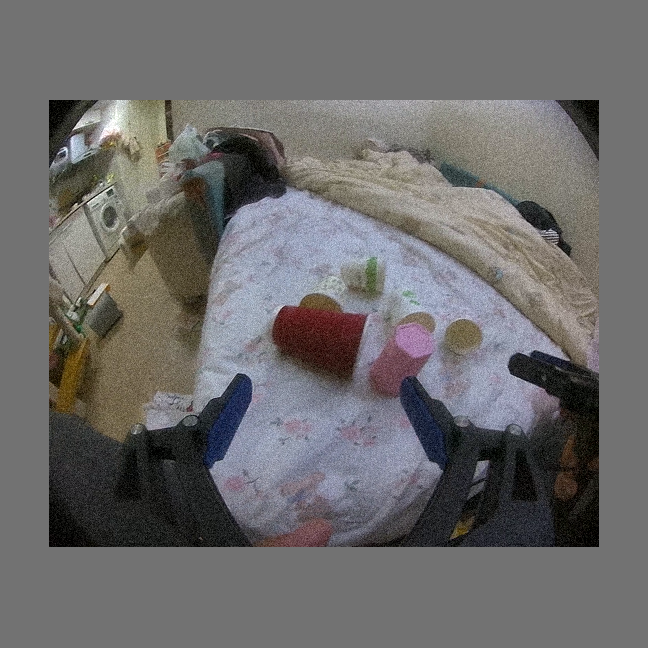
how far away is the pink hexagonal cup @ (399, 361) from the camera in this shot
Maybe 23.2 centimeters.
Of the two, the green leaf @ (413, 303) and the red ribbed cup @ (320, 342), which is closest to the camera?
Looks like the red ribbed cup.
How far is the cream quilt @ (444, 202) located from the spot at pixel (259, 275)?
Approximately 85.7 centimeters.
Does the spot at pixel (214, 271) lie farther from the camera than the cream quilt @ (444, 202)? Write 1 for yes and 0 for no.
0
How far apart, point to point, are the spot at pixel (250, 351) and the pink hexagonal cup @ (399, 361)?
roughly 20.5 centimeters
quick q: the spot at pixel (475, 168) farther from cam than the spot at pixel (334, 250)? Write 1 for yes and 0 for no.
1
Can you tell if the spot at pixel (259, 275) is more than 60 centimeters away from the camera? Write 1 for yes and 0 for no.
0
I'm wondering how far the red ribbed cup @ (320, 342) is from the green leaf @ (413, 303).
It comes to 16.4 centimeters.
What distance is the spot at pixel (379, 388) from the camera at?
Roughly 28.1 centimeters.
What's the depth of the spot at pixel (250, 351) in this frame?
29.5 centimeters, roughly.
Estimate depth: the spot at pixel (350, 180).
It's about 68.3 centimeters away.
